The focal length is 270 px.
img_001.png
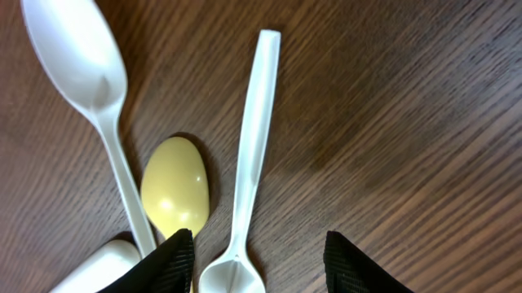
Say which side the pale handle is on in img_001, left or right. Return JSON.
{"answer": "left"}

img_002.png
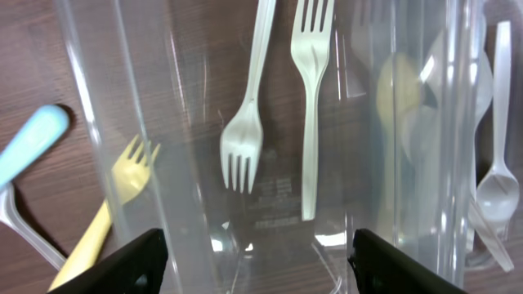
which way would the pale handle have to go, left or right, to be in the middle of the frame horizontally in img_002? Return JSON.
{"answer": "left"}

